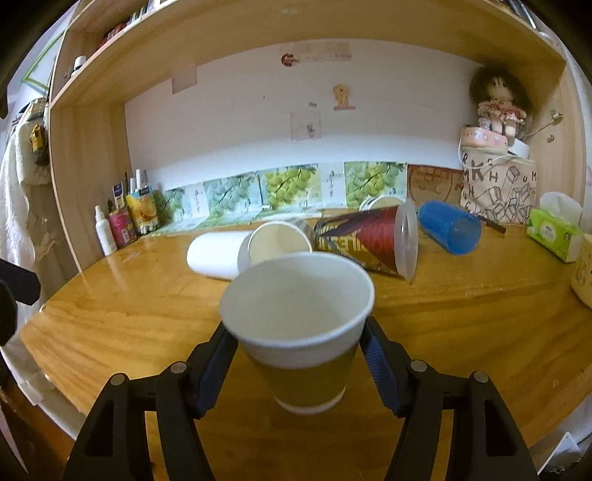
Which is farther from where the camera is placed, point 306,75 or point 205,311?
point 306,75

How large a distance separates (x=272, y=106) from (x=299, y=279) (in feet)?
1.648

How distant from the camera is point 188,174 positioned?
1.791ft

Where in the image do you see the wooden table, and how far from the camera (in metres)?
(462, 325), 0.165 metres

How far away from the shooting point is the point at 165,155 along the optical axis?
0.522m

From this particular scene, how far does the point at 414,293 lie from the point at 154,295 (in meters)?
0.321

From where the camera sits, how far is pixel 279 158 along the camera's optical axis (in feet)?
1.679

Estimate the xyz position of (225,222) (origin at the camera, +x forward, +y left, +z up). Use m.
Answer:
(0.520, 0.177, 0.094)

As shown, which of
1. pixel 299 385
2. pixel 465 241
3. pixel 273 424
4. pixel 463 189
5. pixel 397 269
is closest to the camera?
pixel 299 385

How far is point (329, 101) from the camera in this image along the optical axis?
1.420 feet

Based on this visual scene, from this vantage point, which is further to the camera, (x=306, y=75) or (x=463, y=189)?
(x=463, y=189)

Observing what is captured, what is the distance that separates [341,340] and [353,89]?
55.0cm

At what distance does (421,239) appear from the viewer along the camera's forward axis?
0.331 metres

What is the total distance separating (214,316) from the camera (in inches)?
8.67

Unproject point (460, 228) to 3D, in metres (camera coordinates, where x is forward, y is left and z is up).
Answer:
(0.260, -0.224, 0.047)

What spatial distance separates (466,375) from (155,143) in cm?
79.7

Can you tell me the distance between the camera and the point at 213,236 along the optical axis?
0.890 feet

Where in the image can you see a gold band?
(308, 384)

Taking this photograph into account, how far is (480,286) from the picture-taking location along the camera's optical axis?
0.679ft
